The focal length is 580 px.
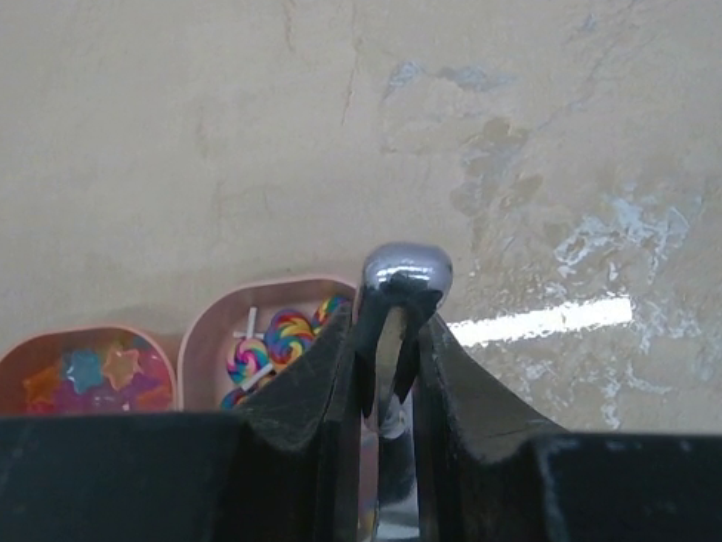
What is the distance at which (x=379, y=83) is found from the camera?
1.080 ft

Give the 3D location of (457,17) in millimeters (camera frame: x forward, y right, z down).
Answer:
(330, 56, -148)

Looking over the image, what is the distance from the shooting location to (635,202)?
0.947ft

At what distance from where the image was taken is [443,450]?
0.070 meters

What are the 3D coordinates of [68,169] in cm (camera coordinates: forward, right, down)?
(35.4, -17.4, -6.1)

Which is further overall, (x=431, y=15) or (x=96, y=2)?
(x=96, y=2)

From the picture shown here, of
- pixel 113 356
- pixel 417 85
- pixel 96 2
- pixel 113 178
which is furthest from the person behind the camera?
pixel 96 2

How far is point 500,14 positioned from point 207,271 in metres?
0.221

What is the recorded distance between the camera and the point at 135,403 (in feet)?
0.975

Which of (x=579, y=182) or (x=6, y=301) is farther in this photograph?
(x=6, y=301)

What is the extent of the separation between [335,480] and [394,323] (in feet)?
0.112

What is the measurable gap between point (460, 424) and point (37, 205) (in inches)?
13.69

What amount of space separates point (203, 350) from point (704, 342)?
9.46 inches

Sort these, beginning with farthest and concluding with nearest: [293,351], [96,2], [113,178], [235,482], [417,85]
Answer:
[96,2], [113,178], [417,85], [293,351], [235,482]

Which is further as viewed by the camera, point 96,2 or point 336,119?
point 96,2

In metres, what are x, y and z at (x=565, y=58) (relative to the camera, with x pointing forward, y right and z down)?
(0.312, 0.114, -0.118)

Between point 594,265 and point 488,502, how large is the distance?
10.34 inches

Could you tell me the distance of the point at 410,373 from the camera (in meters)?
0.113

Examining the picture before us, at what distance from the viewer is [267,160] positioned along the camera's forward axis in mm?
331

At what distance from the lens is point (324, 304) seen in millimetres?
296

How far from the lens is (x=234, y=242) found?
0.324 meters

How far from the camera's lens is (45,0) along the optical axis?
387 mm

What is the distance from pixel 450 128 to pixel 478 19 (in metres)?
0.070
